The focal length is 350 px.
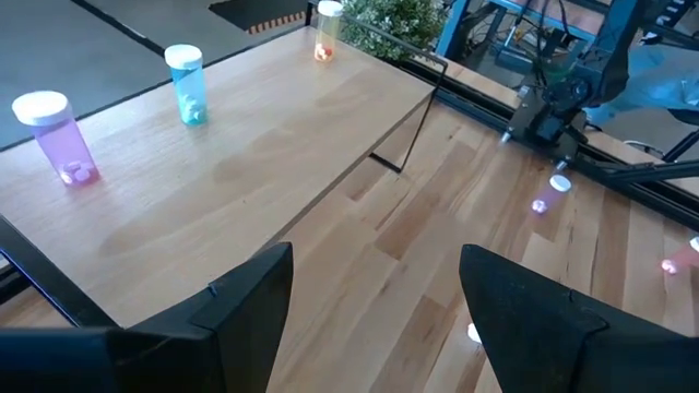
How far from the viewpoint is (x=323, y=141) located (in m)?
0.326

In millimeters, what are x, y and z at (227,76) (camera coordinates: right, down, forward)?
(-129, -127, 366)

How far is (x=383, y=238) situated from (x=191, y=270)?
0.270 metres

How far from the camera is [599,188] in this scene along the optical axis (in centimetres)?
60.3

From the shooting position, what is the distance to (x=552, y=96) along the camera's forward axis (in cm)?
58.7

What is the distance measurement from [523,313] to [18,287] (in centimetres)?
43.6

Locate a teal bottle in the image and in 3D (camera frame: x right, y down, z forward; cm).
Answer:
[187,81], at (-13.2, -9.5, 28.3)

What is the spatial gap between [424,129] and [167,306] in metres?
0.516

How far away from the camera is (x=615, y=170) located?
59.8 cm

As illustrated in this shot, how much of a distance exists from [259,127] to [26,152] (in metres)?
0.171

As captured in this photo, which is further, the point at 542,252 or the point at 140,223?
the point at 542,252

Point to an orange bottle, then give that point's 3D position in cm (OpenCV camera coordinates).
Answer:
(326, 26), at (-2.9, -19.5, 39.9)

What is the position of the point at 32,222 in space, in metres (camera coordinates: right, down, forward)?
(-0.204, 0.015, 0.224)

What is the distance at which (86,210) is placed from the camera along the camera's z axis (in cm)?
23.7

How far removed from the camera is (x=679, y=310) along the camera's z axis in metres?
0.460

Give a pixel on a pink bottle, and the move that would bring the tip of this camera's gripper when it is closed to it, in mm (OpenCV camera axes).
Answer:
(55, 138), offset (-196, -57, 110)

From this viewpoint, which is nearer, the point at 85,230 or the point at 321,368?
the point at 85,230

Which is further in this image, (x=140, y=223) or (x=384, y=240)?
(x=384, y=240)

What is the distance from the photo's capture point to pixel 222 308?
0.065m

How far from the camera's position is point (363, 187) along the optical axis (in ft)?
1.654
